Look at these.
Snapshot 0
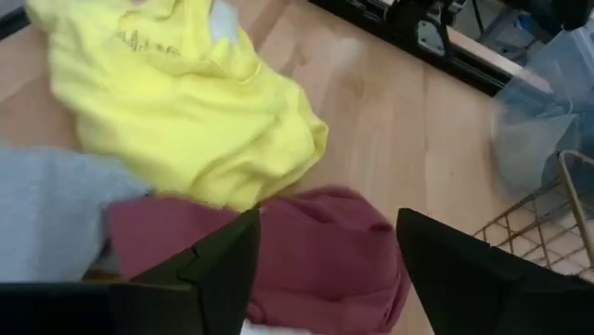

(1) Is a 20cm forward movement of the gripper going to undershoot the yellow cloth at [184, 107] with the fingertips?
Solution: no
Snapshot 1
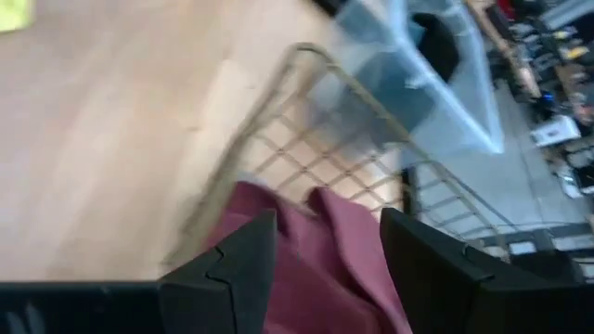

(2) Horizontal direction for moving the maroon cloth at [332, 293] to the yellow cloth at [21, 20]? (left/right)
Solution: left
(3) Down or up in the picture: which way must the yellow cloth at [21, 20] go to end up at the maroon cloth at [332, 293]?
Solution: down
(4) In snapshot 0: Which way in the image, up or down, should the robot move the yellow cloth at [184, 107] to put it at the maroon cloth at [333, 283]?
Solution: down
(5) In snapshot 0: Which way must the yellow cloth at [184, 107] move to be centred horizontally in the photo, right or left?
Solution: right
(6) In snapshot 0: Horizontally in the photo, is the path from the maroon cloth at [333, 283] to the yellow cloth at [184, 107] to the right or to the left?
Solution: left
